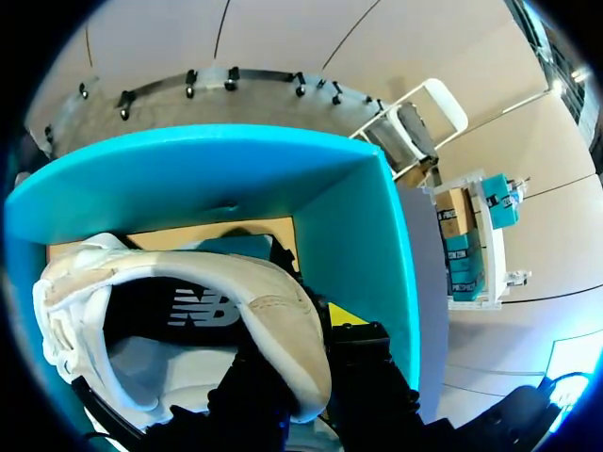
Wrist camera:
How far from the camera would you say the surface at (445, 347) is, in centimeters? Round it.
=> 32 centimeters.
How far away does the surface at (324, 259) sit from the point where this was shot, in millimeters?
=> 158 millimeters.
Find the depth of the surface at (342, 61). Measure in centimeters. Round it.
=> 110 centimeters.
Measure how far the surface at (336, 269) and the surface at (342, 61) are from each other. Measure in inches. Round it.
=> 65 inches.
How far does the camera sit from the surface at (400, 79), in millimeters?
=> 1269 millimeters.
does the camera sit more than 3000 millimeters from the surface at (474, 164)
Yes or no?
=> No.
